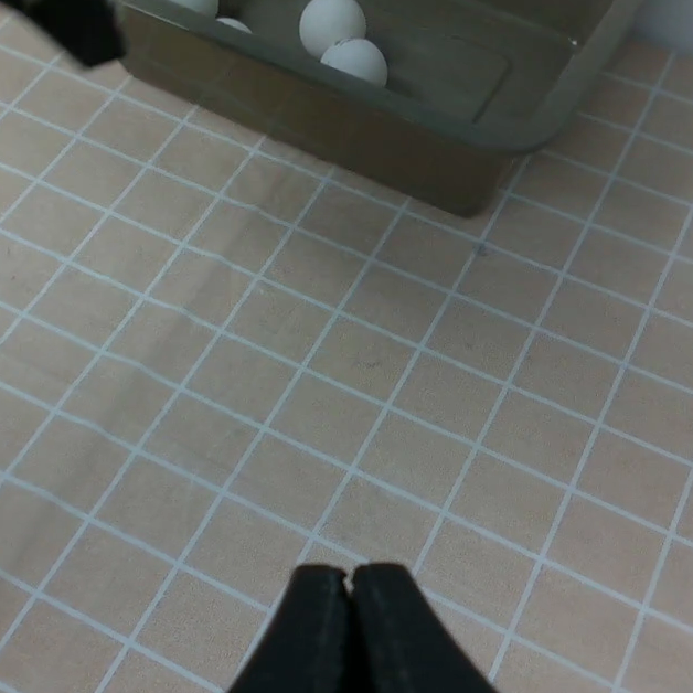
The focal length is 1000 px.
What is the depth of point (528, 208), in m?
0.566
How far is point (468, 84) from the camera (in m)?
0.615
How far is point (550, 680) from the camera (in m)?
0.428
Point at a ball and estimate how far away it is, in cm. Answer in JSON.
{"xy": [331, 20], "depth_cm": 58.6}
